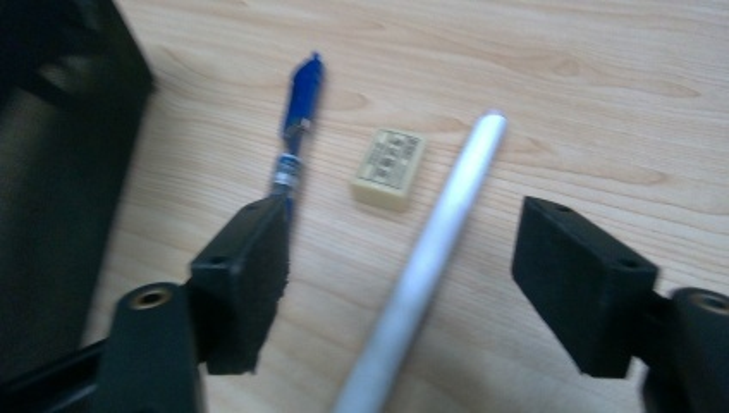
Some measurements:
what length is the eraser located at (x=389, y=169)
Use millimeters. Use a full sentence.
The length of the eraser located at (x=389, y=169) is about 34 mm.
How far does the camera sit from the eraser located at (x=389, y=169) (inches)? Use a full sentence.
The eraser located at (x=389, y=169) has a depth from the camera of 5.9 in.
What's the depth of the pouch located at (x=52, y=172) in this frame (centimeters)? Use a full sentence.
The pouch located at (x=52, y=172) is at a depth of 12.1 cm.
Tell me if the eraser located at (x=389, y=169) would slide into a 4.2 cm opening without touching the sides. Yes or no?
Yes
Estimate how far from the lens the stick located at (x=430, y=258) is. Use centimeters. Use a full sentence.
The z-distance from the camera to the stick located at (x=430, y=258) is 13.0 cm.
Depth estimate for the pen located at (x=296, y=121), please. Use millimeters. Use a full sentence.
Along the camera's viewing axis, the pen located at (x=296, y=121) is 171 mm out.
